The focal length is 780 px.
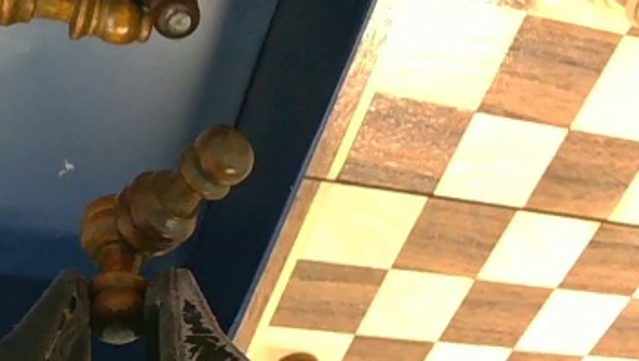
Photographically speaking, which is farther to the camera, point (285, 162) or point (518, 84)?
point (518, 84)

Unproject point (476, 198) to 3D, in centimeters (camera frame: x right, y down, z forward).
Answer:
(4.5, 0.5, 24.2)

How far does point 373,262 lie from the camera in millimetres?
248

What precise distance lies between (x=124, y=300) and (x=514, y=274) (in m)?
0.168

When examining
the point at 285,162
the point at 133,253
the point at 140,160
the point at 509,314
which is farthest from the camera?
the point at 509,314

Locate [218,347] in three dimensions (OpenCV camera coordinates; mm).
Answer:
(-13, 22, 102)

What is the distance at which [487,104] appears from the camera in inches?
8.77

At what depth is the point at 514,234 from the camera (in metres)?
0.256

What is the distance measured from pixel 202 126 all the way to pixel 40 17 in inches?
2.39

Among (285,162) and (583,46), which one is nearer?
(285,162)

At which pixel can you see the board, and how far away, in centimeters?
[627, 238], 27.0 centimeters

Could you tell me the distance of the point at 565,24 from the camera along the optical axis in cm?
21.4

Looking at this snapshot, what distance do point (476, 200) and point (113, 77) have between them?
4.43 inches

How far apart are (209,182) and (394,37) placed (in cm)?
8.5

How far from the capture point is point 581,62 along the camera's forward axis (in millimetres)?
223

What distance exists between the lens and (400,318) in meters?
0.267

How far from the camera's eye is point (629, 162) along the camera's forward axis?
0.249 m

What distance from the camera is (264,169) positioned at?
7.79 inches
